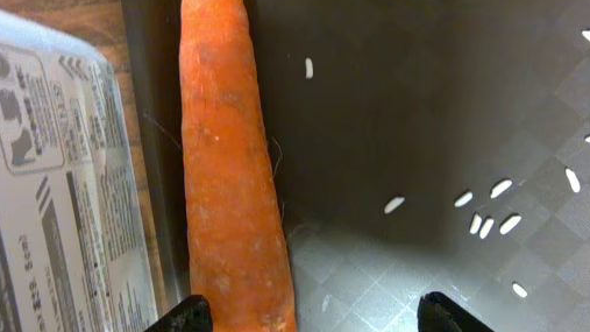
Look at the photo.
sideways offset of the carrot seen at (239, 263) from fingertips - 0.02 meters left.
